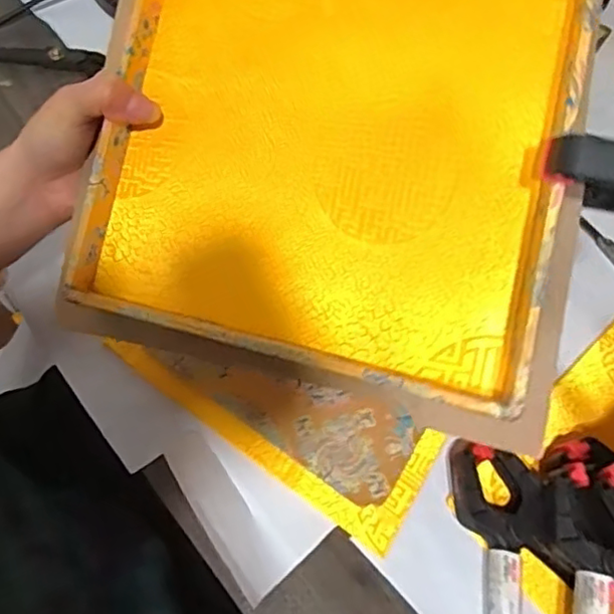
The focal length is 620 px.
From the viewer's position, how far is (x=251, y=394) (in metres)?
0.45

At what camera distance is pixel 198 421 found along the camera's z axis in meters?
0.44

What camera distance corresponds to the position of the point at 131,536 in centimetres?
44.0

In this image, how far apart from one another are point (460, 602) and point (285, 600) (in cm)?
10.7

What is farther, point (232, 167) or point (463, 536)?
point (463, 536)

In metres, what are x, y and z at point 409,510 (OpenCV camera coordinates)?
(0.061, 0.127, 0.439)

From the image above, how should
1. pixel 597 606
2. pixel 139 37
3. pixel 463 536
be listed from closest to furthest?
pixel 139 37, pixel 597 606, pixel 463 536

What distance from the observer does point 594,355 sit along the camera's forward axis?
51.3cm

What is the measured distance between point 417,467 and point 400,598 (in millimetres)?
78

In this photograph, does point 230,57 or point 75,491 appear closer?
point 230,57

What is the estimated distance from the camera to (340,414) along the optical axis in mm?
454

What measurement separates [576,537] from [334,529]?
0.14 m

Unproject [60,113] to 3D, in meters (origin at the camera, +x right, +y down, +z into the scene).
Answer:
(-0.134, -0.105, 0.310)

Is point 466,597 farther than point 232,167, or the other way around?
point 466,597

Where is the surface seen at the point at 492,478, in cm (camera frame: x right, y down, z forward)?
(12.0, 11.1, 46.3)

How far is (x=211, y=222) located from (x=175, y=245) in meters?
0.02

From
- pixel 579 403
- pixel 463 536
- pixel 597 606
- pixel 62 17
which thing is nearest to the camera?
pixel 597 606

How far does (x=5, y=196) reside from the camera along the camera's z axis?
1.135 feet

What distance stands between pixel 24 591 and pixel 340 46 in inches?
12.22

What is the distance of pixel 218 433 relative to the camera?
442 mm

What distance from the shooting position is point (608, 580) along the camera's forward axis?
15.95 inches

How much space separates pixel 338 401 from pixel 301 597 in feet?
0.40

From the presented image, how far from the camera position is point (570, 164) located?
0.28 meters
